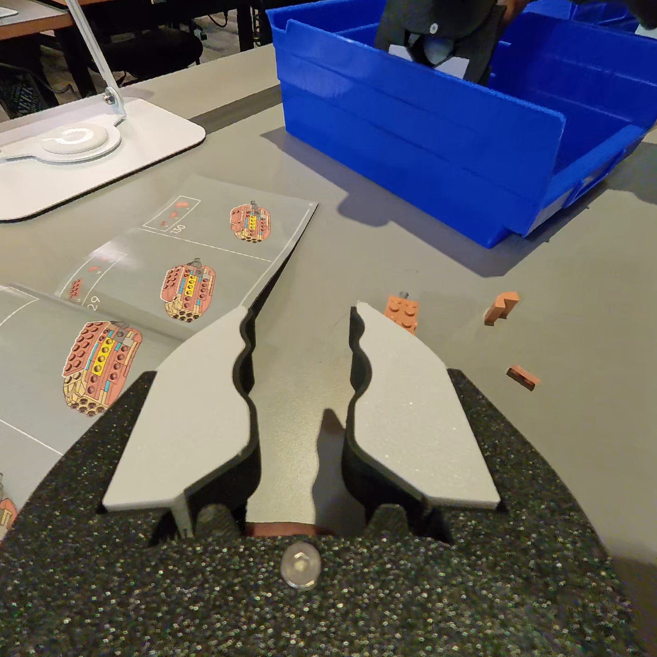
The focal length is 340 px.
Q: From the camera's viewpoint, is the point at x=306, y=5 closer in than the point at x=84, y=116?
A: Yes
Q: From where the camera sits, does the point at x=303, y=201 lie nearer than the point at x=191, y=630?
A: No
Q: Which one is less deep in the scene, the point at x=165, y=353 or the point at x=620, y=79?
A: The point at x=165, y=353
Q: Give me the range from the camera to the point at x=33, y=414.
A: 14.7 centimeters
Q: Roughly how far is the point at x=33, y=414 from the point at x=306, y=5 in the actual scene?
A: 41.1 centimeters
